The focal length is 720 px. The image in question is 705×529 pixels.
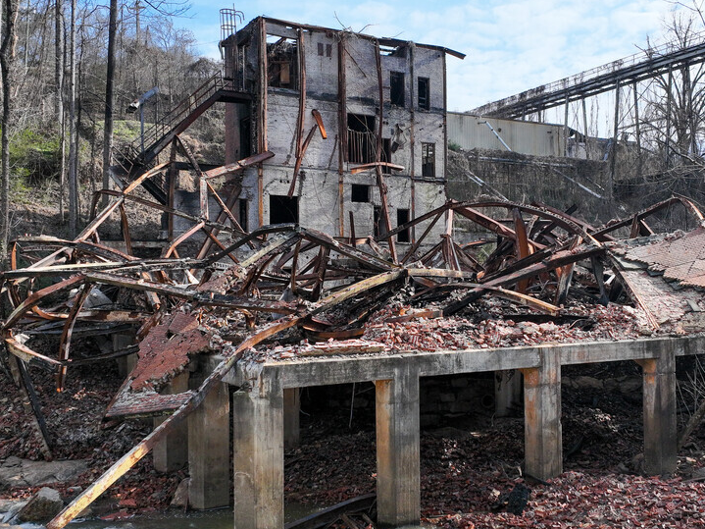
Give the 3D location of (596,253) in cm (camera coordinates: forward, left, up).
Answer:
(1317, -458, 20)

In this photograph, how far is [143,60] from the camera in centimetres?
4017

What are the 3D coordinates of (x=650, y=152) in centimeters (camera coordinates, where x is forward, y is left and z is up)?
(3391, -1444, 542)

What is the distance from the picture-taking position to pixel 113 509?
10577mm

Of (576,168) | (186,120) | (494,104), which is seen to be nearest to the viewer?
(186,120)

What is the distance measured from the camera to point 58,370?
15028 millimetres

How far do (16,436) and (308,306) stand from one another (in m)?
6.56

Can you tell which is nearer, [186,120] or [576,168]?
[186,120]

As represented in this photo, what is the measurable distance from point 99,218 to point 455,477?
28.0 feet

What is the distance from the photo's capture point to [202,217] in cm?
1602

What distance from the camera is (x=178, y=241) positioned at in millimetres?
14605

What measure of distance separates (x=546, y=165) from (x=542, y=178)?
0.70 m

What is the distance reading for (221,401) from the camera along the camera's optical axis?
1011 cm

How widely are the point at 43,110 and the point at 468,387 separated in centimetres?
2159

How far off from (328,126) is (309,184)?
204cm

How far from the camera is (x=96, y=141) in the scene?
31.5m

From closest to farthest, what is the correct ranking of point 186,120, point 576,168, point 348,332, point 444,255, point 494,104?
point 348,332 → point 444,255 → point 186,120 → point 576,168 → point 494,104

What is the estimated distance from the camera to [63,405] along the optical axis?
14.1 meters

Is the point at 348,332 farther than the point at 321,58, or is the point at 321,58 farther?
the point at 321,58

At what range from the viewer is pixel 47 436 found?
12546 millimetres

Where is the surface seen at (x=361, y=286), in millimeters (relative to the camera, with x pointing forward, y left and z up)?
(11252, -149, -339)

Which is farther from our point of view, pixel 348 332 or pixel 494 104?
pixel 494 104

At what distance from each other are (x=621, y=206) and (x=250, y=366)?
27.2m
